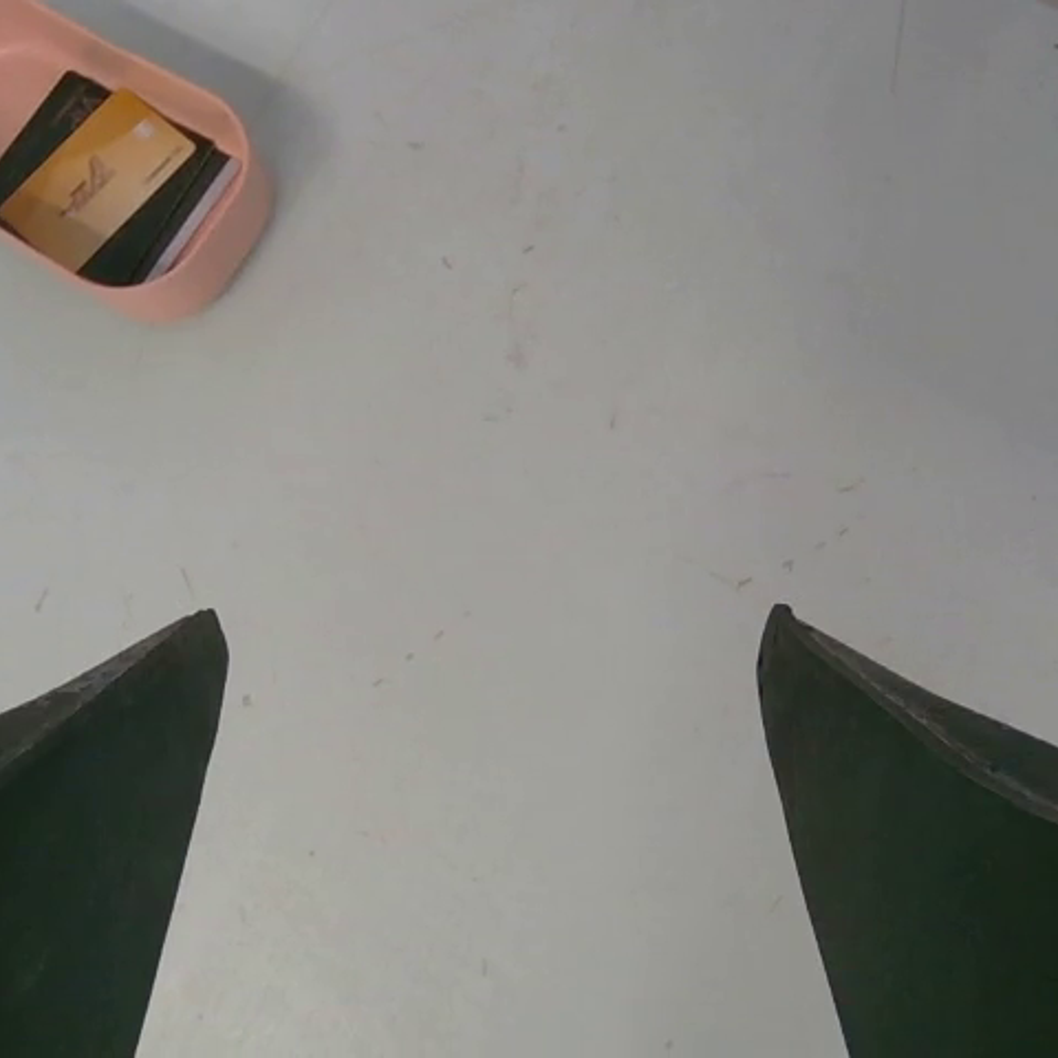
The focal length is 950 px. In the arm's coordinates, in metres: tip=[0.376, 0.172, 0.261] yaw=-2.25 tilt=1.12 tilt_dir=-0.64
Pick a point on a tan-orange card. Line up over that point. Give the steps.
Tan-orange card: at (122, 153)
Going straight down, the gripper lands at: (545, 708)
Gap right in the image ≈ -0.194 m
Gap up in the image ≈ 0.257 m
Image right, in the arm's axes = (cos(yaw), sin(yaw)) = (cos(-2.25), sin(-2.25)) = (-0.628, -0.778)
Image up, in the arm's axes = (-sin(yaw), cos(yaw)) = (0.778, -0.628)
Move = gap right × image right + gap up × image up = -0.194 × (-0.628, -0.778) + 0.257 × (0.778, -0.628) = (0.322, -0.010) m
New position = tip + move = (0.376, 0.172) + (0.322, -0.010) = (0.698, 0.162) m
Length of the move = √(0.322² + (-0.010)²) = 0.322 m
Lined up already (within 0.02 m)? 0.322 ≥ 0.02, so no
